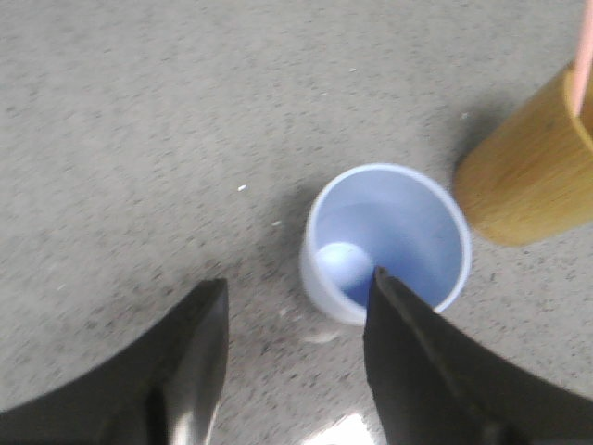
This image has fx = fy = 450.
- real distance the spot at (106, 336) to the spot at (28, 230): 9 centimeters
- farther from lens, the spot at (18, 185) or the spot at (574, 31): The spot at (574, 31)
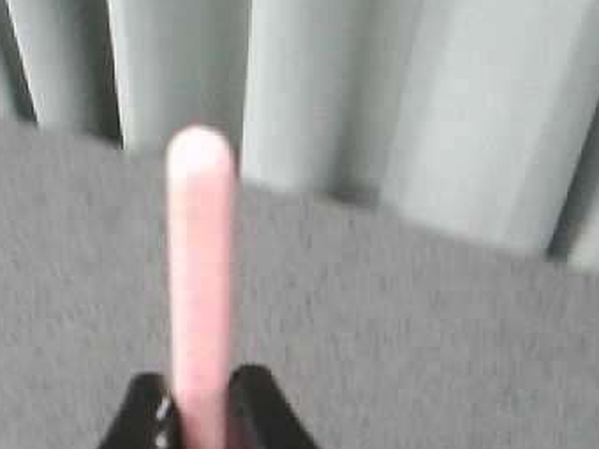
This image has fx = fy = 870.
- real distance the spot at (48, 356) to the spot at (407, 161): 24 centimeters
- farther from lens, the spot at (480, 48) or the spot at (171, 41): The spot at (171, 41)
